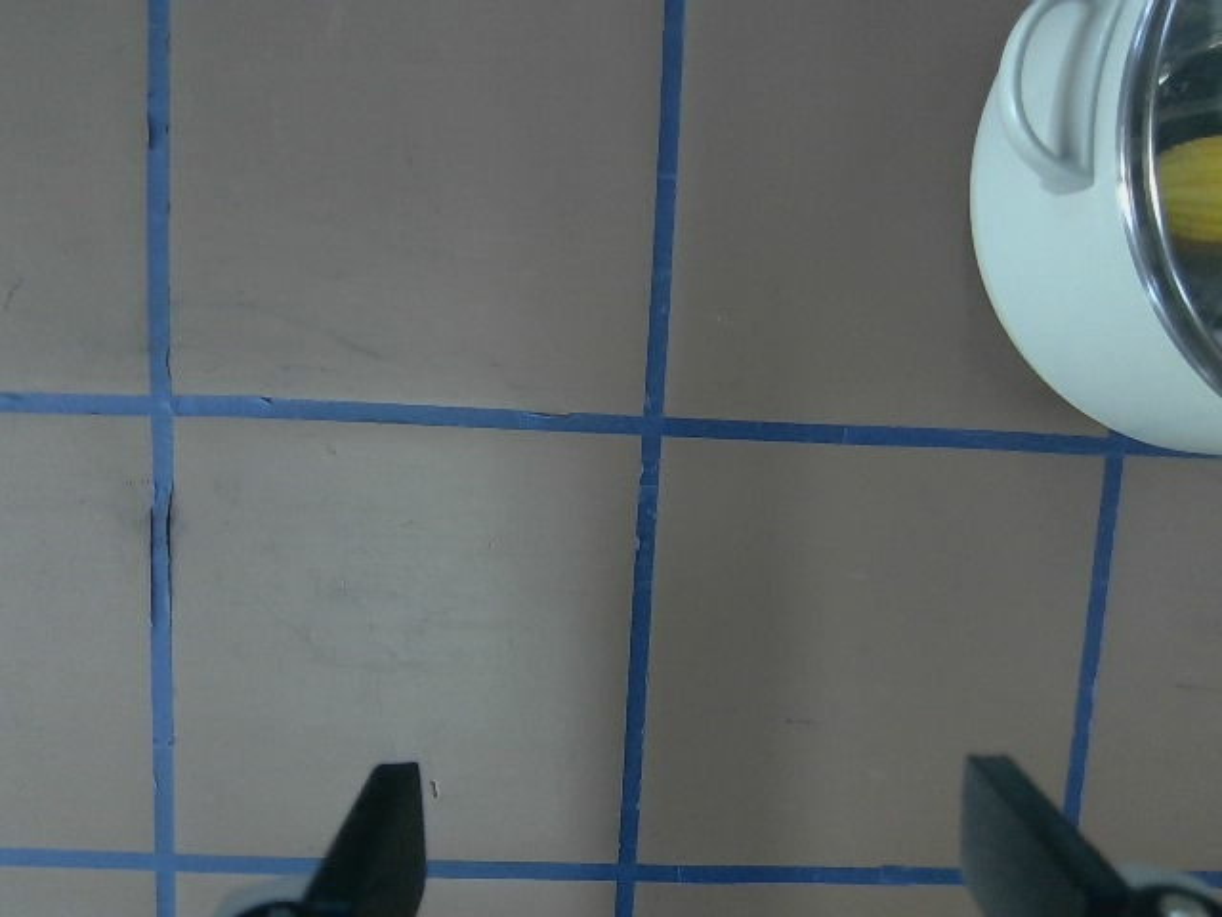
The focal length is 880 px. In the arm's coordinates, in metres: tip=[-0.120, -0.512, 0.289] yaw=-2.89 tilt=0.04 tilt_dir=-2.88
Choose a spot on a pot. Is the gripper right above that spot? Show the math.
Pot: pixel (1100, 287)
Going straight down, the gripper lands at: (618, 516)
Error right in the picture ≈ 0.177 m
Error up in the picture ≈ 0.103 m
Picture right, in the arm's axes = (cos(yaw), sin(yaw)) = (cos(-2.89), sin(-2.89)) = (-0.969, -0.249)
Picture up, in the arm's axes = (-sin(yaw), cos(yaw)) = (0.249, -0.969)
Move = error right × picture right + error up × picture up = 0.177 × (-0.969, -0.249) + 0.103 × (0.249, -0.969) = (-0.146, -0.144) m
New position = tip + move = (-0.120, -0.512) + (-0.146, -0.144) = (-0.266, -0.656) m
Length of the move = √((-0.146)² + (-0.144)²) = 0.205 m
Lined up (within 0.02 m)? 0.205 ≥ 0.02, so no
